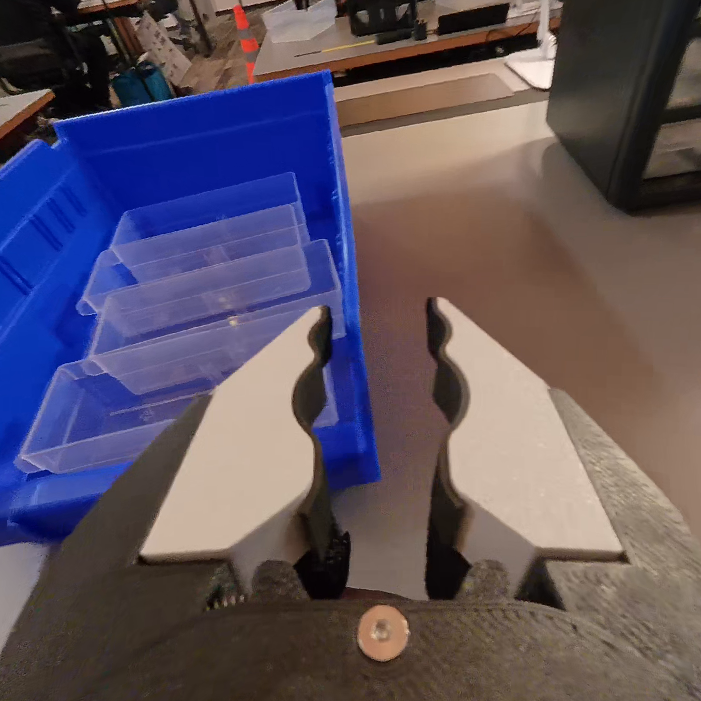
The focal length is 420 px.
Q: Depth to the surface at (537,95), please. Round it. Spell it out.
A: Forty-eight centimetres
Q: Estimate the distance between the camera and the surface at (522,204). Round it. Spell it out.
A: Thirty-three centimetres
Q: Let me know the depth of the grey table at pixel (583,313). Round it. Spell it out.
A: Twenty-four centimetres
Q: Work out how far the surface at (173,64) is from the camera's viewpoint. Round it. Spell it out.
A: Three hundred sixty-three centimetres
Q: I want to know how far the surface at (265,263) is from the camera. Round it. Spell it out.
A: Twenty-eight centimetres
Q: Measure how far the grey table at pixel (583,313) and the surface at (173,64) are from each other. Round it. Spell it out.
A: Four hundred forty-two centimetres
